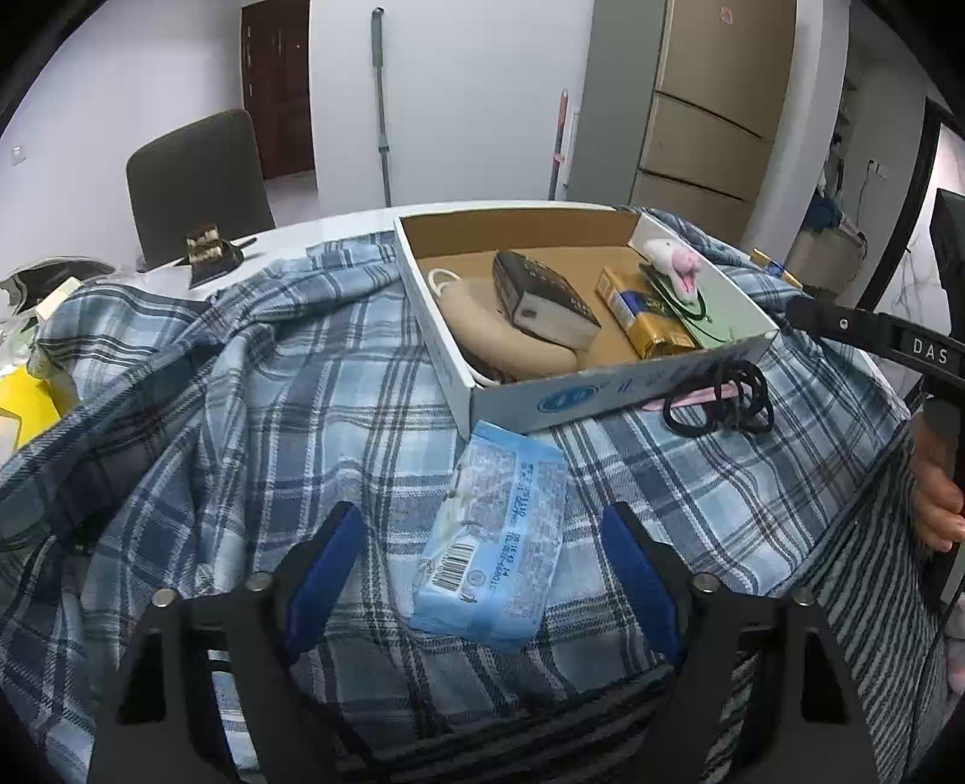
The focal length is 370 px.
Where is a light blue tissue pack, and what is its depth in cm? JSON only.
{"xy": [484, 575], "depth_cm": 10.8}
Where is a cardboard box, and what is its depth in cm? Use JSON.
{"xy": [574, 240], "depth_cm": 31.3}
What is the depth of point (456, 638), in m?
0.113
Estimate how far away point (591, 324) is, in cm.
17.7
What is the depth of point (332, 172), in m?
1.048
